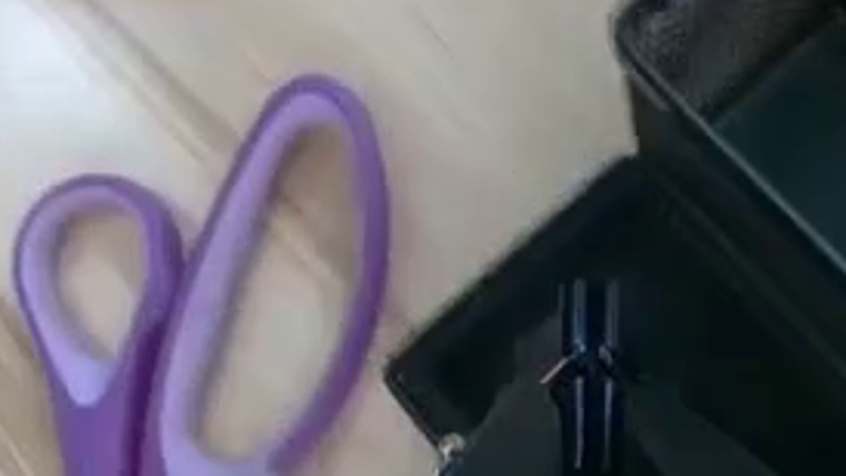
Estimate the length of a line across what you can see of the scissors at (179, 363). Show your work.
Actual size ≈ 6.4 cm
Edge pixels: (49, 380), (370, 339)
Apparent size = √((370 − 49)² + (380 − 339)²) = 324 px
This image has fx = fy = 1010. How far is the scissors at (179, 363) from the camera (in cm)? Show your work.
Distance from the camera = focal length × actual size ÷ apparent size = 1010 × 6.4 ÷ 324 = 20.0 cm
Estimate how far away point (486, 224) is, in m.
0.193
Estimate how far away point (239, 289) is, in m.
0.196
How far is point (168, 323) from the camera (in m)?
0.193
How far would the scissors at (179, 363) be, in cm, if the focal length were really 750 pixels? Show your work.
Distance from the camera = focal length × actual size ÷ apparent size = 750 × 6.4 ÷ 324 = 14.8 cm
